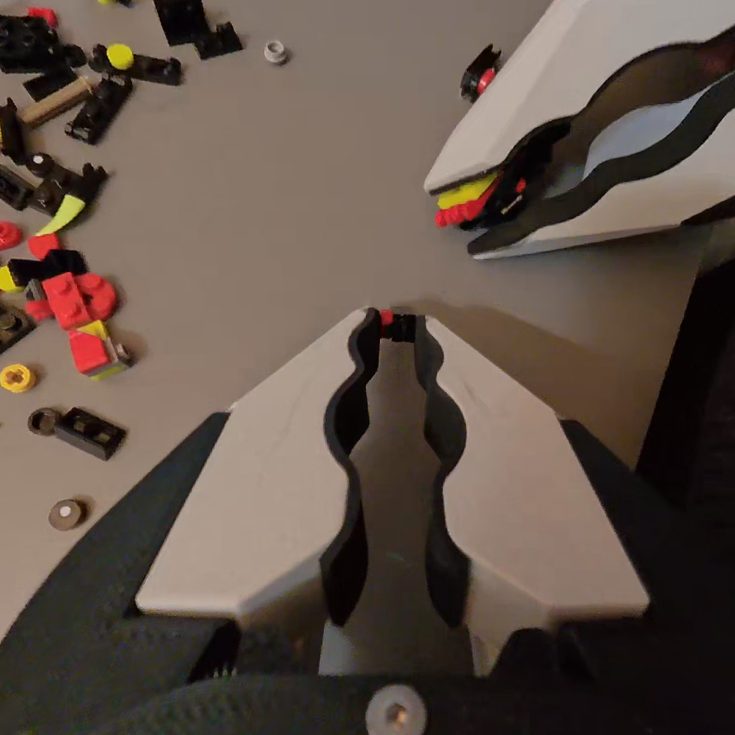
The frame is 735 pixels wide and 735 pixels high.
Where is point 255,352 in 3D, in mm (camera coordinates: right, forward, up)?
(-33, 163, 5)

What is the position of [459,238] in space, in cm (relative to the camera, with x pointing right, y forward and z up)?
(3.4, 18.0, 4.6)

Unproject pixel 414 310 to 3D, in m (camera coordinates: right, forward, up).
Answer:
(0.017, 0.171, 0.019)

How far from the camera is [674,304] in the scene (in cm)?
17.9

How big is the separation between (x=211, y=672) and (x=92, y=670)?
13 millimetres

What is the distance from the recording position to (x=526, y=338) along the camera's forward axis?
171 mm

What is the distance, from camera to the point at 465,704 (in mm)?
50

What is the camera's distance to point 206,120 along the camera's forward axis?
0.19m

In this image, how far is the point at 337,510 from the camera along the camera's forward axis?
0.253 ft

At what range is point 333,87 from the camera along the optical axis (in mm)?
195

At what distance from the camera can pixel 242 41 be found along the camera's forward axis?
0.20 m

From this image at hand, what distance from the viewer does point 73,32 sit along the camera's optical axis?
19.1 cm

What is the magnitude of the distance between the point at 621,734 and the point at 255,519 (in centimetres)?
5.2

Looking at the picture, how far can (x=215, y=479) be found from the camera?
3.31 inches
